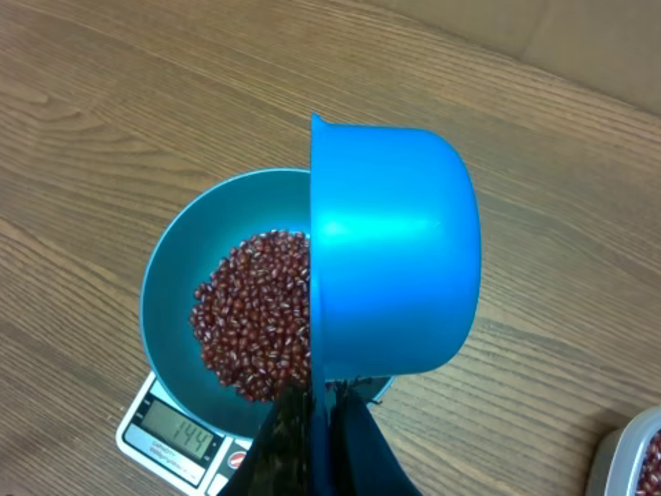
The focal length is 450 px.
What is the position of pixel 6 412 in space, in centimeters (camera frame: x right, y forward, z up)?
(-25.1, 34.4, -12.7)

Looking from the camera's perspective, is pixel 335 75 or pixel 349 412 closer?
pixel 349 412

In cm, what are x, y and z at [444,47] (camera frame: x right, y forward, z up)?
(11.7, 45.5, 20.6)

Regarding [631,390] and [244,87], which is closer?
[631,390]

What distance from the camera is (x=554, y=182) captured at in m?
0.405

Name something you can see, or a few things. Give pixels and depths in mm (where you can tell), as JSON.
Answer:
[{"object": "beans", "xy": [247, 310], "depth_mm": 309}, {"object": "scale", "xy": [178, 438], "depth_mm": 323}, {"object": "bright blue scoop", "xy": [391, 248]}]

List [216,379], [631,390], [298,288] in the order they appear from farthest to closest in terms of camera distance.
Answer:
[631,390] > [298,288] > [216,379]

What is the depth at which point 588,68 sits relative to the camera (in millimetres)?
422

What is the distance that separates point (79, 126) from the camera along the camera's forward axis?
42.7 centimetres

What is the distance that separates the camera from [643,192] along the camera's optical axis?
15.81 inches

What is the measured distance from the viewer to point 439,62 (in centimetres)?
44.9

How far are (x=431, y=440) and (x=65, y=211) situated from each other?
365mm

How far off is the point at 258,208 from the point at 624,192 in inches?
12.99

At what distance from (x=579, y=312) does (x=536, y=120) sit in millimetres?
186

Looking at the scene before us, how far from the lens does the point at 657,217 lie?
39.4 cm

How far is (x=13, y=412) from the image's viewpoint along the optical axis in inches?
13.52

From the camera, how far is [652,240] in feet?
1.269

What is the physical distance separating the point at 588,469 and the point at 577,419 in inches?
1.36
